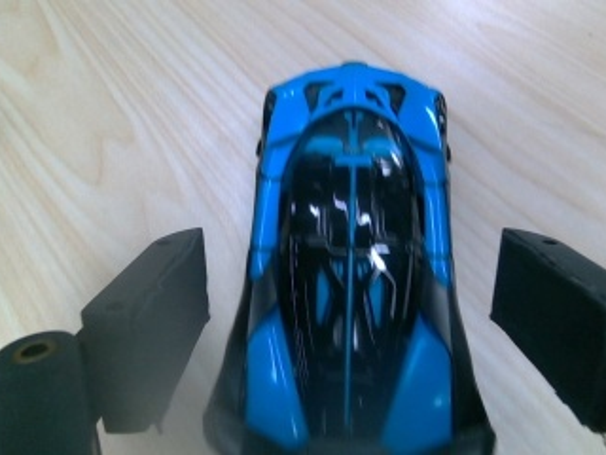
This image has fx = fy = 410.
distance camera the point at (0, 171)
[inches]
Maybe 6.9 inches.
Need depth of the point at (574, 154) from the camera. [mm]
Estimated at 159 millimetres.
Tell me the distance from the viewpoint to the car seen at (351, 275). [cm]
Roughly 10.9 centimetres from the viewpoint.
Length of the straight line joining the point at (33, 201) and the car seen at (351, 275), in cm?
Close to 13.7 centimetres.
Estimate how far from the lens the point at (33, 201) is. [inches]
It's about 6.6 inches away.
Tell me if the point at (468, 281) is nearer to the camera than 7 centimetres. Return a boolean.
false
